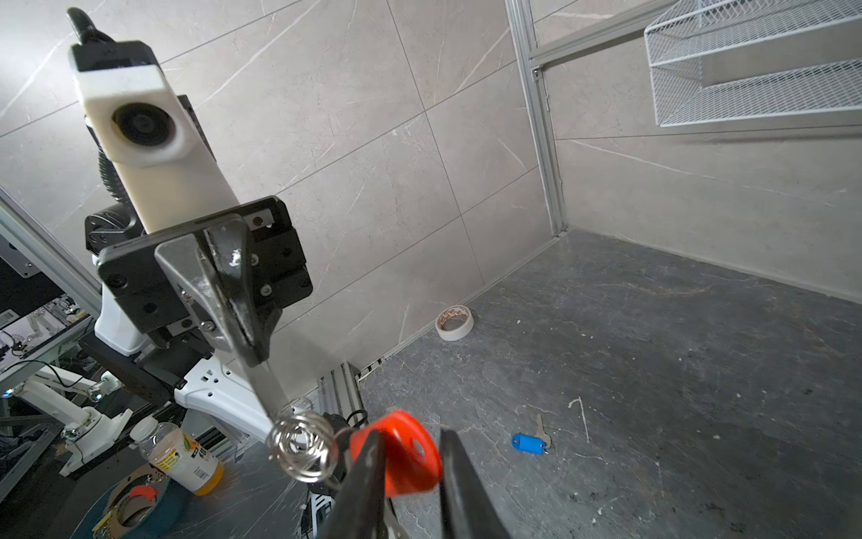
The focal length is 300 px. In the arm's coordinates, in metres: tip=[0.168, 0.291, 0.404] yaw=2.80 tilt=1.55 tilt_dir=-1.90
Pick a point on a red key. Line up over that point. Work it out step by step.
Red key: at (410, 459)
Spot straight below the gripper: (408, 442)
Error right in the image ≈ 0.003 m
Error up in the image ≈ -0.008 m
Image right, in the arm's axes = (cos(yaw), sin(yaw)) = (cos(2.80), sin(2.80)) = (-0.942, 0.335)
Image up, in the arm's axes = (-sin(yaw), cos(yaw)) = (-0.335, -0.942)
Move = error right * image right + error up * image up = 0.003 * (-0.942, 0.335) + (-0.008) * (-0.335, -0.942) = (0.000, 0.009) m
Target = tip + move = (0.168, 0.291) + (0.000, 0.009) = (0.168, 0.300) m
Length of the move = sqrt(0.000^2 + 0.009^2) = 0.009 m
Already lined up (within 0.02 m)? 0.009 < 0.02, so yes
